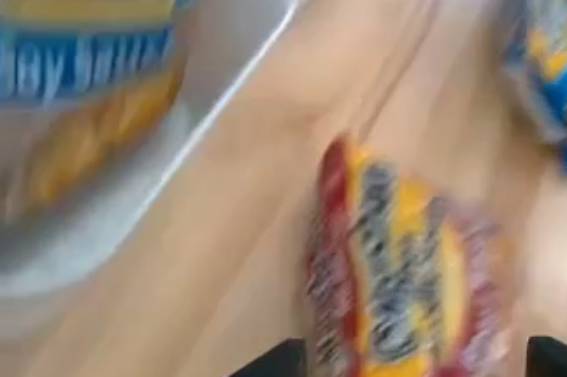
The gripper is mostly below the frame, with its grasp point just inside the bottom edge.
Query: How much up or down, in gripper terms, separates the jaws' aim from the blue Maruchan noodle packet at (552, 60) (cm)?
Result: It's 5.5 centimetres up.
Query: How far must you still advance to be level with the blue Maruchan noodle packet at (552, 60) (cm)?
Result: 25.2 centimetres.
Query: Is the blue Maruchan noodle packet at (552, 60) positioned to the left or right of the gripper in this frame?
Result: Right, as far as I can tell.
